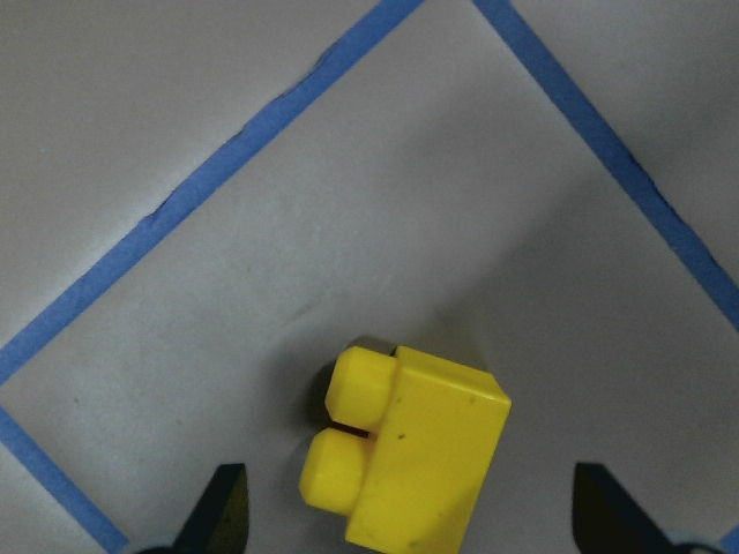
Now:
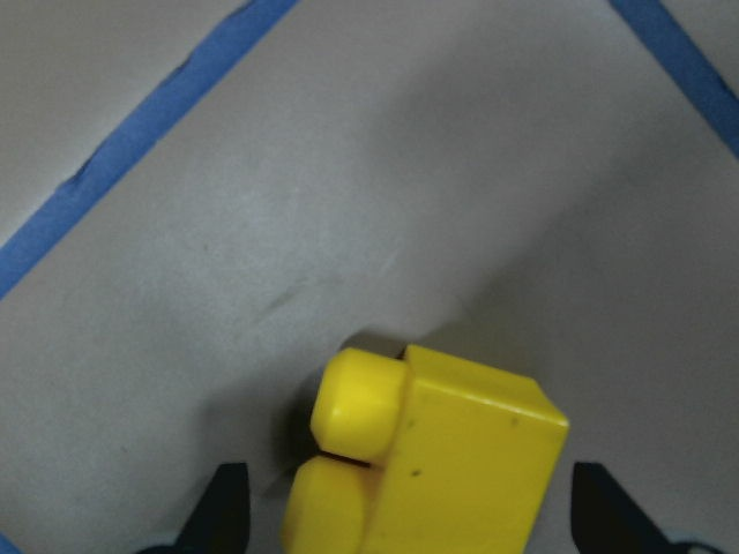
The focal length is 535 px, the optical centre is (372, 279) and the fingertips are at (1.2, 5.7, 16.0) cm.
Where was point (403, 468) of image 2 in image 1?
[392, 432]
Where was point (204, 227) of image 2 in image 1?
[249, 254]
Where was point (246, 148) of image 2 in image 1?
[282, 195]
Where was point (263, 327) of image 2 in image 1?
[289, 329]
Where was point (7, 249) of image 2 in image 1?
[98, 266]
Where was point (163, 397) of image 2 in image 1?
[211, 381]
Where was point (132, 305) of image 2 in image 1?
[191, 310]
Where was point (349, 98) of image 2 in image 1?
[360, 161]
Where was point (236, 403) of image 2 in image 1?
[267, 386]
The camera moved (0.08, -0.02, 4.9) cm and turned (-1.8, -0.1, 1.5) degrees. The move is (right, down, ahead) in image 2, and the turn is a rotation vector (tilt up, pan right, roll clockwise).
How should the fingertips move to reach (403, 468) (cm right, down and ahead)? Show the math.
Match in image 1: (392, 432)
Lens distortion: small
Corrected for the turn = (392, 432) rotated by (1.8, 0.1, -1.5) degrees = (397, 413)
Shift in y = 413 - 468 = -55 px
Pixels from centre = 413 - 279 = 134 px
Depth = (focal length × move down - pixels from centre × move ahead) / shift = (535 × (-0.02) - 134 × 4.9) / (-55) = (-10.7 - 656.6) / (-55) = -667.3 / (-55) = 12.1 cm
Right of the camera = (x - centre x) × depth / focal length = (403 - 372) × 12.1 / 535 = 0.7 cm
Down from the camera = (y - centre y) × depth / focal length = (468 - 279) × 12.1 / 535 = 4.3 cm
Offset = (right, down, depth) - fingertips = (0.7, 4.3, 12.1) - (1.2, 5.7, 16.0) = (-0.5, -1.4, -3.9) cm
Between the fingers? no
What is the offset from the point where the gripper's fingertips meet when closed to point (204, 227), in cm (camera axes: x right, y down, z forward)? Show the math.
Match in image 1: (249, 254)
Lens distortion: small
Corrected for the turn = (249, 254) rotated by (1.8, 0.1, -1.5) degrees = (249, 240)
Shift in x = 249 - 204 = 45 px
Pixels from centre = 249 - 372 = -123 px
Depth = (focal length × move right - pixels from centre × move ahead) / shift = (535 × 0.08 - (-123) × 4.9) / 45 = (42.8 - (-602.7)) / 45 = 645.5 / 45 = 14.3 cm
Right of the camera = (x - centre x) × depth / focal length = (204 - 372) × 14.3 / 535 = -4.5 cm
Down from the camera = (y - centre y) × depth / focal length = (227 - 279) × 14.3 / 535 = -1.4 cm
Offset = (right, down, depth) - fingertips = (-4.5, -1.4, 14.3) - (1.2, 5.7, 16.0) = (-5.7, -7.1, -1.7) cm
Between the fingers? no
